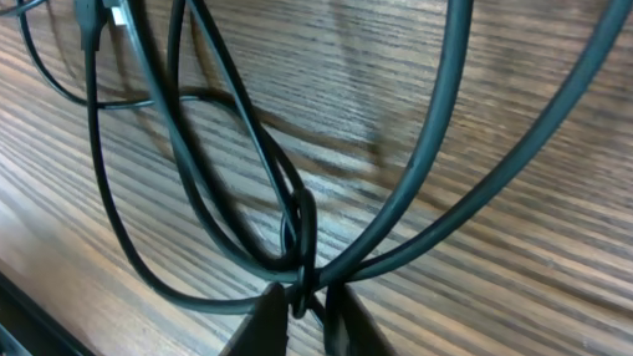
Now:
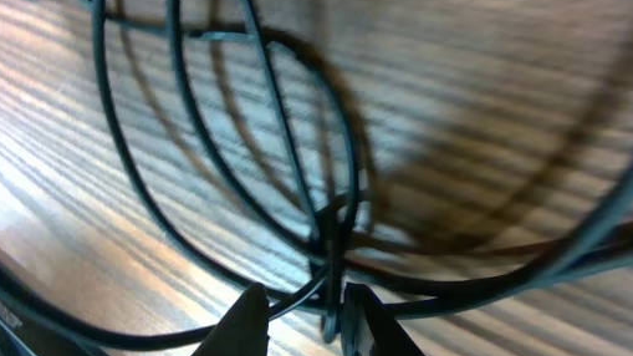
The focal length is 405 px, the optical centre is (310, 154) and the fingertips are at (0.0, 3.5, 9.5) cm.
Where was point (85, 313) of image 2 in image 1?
[58, 302]
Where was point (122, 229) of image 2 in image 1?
[83, 223]
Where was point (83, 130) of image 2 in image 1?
[48, 140]
